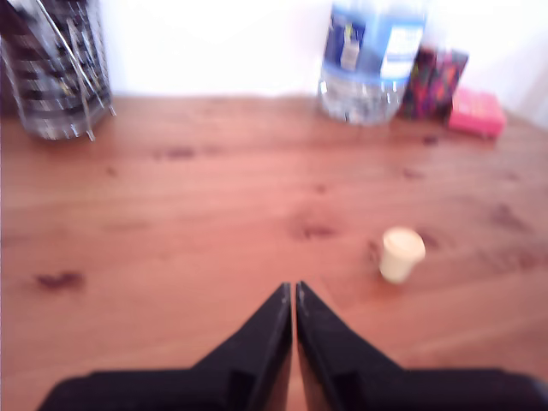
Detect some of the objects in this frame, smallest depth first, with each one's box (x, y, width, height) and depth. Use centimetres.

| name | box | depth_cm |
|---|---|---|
| small cream cup | [379, 227, 47, 56] | 34.5 |
| clear plastic water bottle | [319, 0, 107, 124] | 60.1 |
| dark multicolored box | [400, 46, 68, 72] | 67.7 |
| pink box | [448, 87, 58, 51] | 69.4 |

